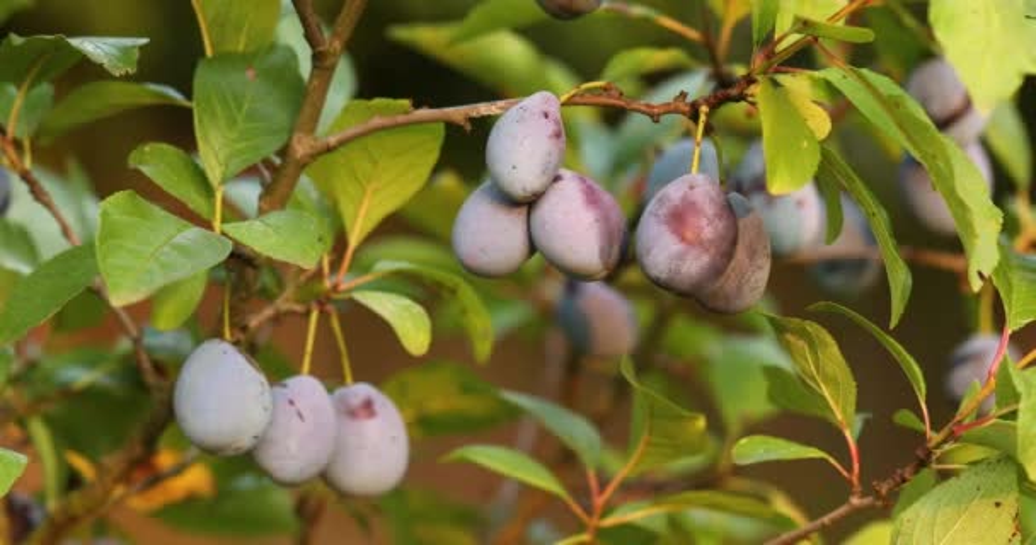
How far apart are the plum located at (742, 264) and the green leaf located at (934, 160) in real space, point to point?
roughly 83mm

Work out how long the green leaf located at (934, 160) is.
roughly 66mm

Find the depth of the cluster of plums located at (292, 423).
roughly 743mm

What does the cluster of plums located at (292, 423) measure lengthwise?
roughly 78mm

